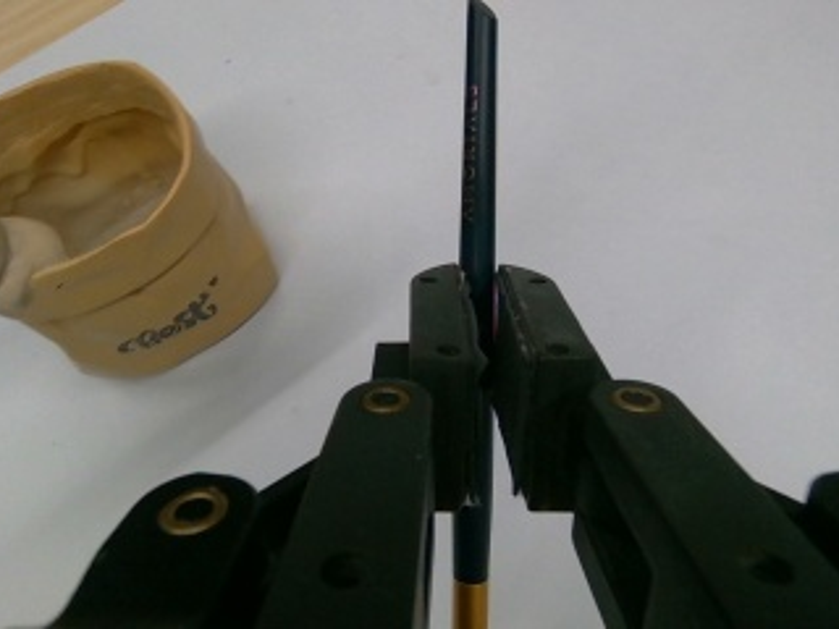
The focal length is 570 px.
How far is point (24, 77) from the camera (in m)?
0.265
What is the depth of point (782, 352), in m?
0.198
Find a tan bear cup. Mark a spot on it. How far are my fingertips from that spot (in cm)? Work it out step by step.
Where the fingertips would meet: at (492, 347), depth ≈ 11.2 cm
Tan bear cup: at (79, 155), depth ≈ 18.9 cm
Forward = object depth - fingertip depth = 18.9 - 11.2 = 7.7 cm
Right of the fingertips ≈ -13.0 cm
Down from the fingertips ≈ -5.9 cm
Distance = √(forward² + right² + down²) = √(7.7² + (-13.0)² + (-5.9)²) = 16.2 cm
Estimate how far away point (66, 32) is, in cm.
27.7
